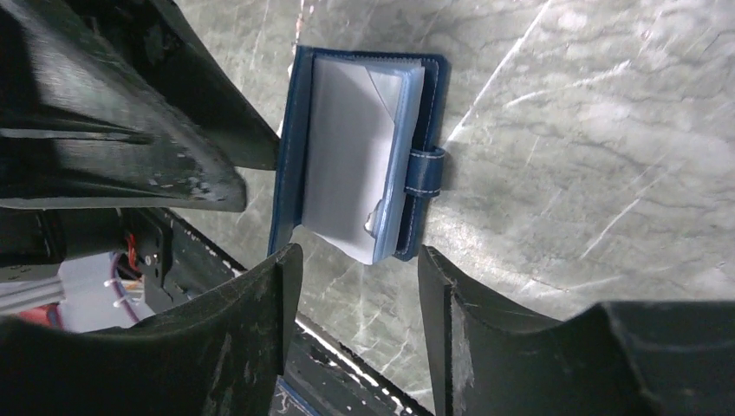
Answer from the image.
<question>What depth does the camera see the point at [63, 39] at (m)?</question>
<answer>0.100 m</answer>
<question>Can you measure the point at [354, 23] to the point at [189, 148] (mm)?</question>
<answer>127 mm</answer>
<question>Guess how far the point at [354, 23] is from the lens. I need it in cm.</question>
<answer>20.5 cm</answer>
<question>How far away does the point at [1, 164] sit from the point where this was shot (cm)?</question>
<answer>11.9 cm</answer>
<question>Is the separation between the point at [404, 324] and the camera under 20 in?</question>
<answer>yes</answer>
